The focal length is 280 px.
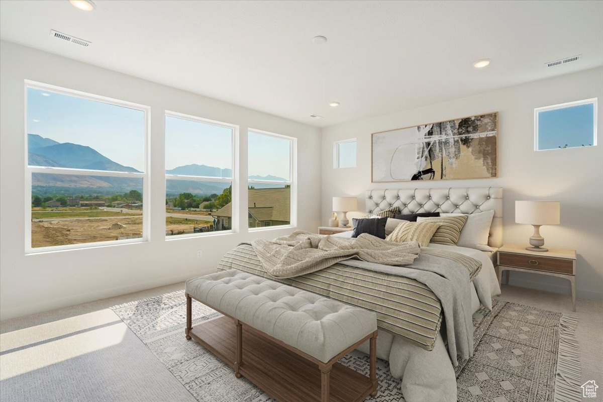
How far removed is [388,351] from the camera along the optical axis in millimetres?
1874

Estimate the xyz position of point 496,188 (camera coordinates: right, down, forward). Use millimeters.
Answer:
(2546, -167, 3705)

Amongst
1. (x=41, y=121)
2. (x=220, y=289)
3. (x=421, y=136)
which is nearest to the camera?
(x=220, y=289)

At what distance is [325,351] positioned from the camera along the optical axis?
4.41 feet

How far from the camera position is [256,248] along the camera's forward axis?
2781 millimetres

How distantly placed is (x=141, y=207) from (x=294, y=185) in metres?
2.68

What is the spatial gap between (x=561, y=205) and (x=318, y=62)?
10.8ft

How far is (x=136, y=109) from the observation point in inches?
143

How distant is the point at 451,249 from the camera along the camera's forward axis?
10.1 feet

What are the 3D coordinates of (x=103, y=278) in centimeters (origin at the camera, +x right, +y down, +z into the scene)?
(-226, 88, 324)

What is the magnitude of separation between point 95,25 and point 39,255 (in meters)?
2.27

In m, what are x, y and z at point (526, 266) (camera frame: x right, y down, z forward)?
(2.45, 0.71, 3.10)

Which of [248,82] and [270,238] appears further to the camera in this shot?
[270,238]

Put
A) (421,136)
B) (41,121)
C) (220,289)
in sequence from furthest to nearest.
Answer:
1. (421,136)
2. (41,121)
3. (220,289)

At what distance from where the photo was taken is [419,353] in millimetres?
1652

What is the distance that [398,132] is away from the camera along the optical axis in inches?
185

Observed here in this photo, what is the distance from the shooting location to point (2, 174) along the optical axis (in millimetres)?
2682

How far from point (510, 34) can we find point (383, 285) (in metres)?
2.50

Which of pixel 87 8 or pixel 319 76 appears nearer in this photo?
pixel 87 8

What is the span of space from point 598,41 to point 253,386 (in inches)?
161

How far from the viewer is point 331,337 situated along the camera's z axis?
4.56 feet

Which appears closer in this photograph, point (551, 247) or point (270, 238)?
point (551, 247)

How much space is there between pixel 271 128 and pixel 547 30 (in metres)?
3.68
